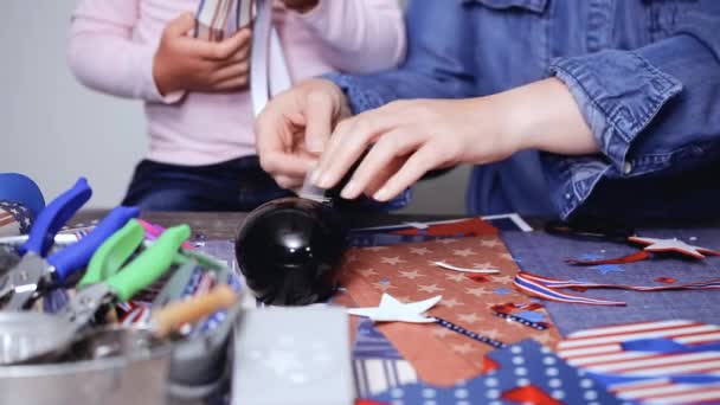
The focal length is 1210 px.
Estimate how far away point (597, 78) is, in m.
1.002
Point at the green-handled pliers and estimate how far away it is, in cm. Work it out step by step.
Location: (121, 274)
Endpoints: (58, 315), (186, 225)
Size in the image = sqrt((186 - 58)^2 + (315 - 225)^2) = 156 px
Real size: about 10.1 cm
Distance = focal length * real size / size in the image = 1210 * 10.1 / 156 = 78.3 cm
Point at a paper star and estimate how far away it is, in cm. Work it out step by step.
Location: (398, 310)
Endpoints: (347, 312), (442, 297)
Size in the image = sqrt((442 - 347)^2 + (312 - 297)^2) = 96 px
Real size: about 6.8 cm
Distance = focal length * real size / size in the image = 1210 * 6.8 / 96 = 85.7 cm
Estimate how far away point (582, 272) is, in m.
0.961
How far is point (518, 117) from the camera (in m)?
1.007
